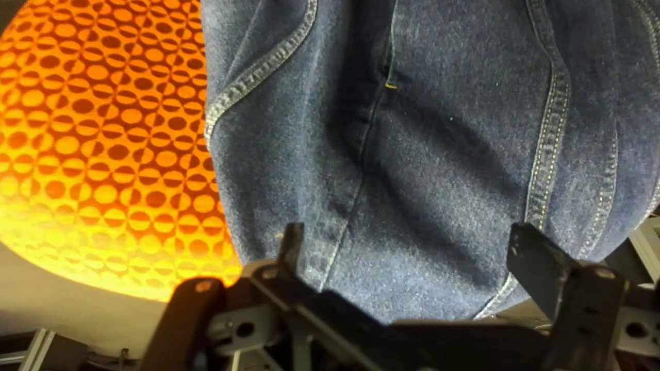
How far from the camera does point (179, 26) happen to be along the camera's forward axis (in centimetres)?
32.1

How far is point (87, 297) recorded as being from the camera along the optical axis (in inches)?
118.21

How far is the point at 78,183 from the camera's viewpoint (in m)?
0.26

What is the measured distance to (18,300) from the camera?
3050 mm

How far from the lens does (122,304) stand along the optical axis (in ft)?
10.24

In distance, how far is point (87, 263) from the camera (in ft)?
0.89

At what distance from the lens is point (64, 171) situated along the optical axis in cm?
26.1

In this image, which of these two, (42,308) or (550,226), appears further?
(42,308)

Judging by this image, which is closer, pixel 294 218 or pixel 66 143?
pixel 294 218

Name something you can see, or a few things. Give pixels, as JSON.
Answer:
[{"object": "jacket", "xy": [428, 155]}]

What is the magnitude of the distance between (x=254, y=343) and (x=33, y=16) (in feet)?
1.01

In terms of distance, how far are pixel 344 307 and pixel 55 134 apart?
26.6 cm

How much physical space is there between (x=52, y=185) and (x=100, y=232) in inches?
1.77

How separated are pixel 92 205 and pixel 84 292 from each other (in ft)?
10.79

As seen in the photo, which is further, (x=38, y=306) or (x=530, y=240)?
(x=38, y=306)

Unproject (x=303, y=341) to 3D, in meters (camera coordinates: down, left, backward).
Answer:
(0.039, 0.007, -0.095)

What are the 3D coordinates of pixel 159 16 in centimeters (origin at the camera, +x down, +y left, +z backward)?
(-14.2, 14.4, -31.7)

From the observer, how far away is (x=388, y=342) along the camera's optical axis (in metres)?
0.08
